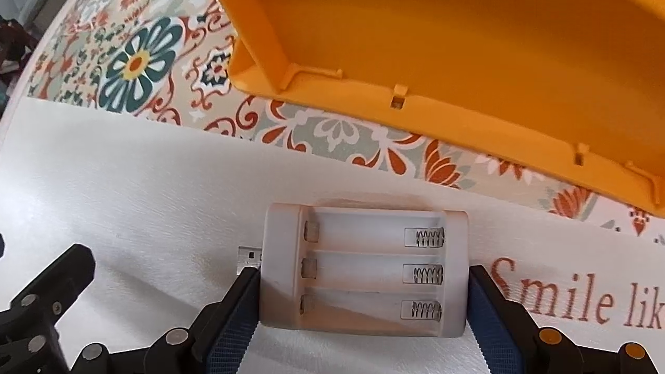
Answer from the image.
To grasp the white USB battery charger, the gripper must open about 4.6 cm.
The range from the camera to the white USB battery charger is 11.3 cm.
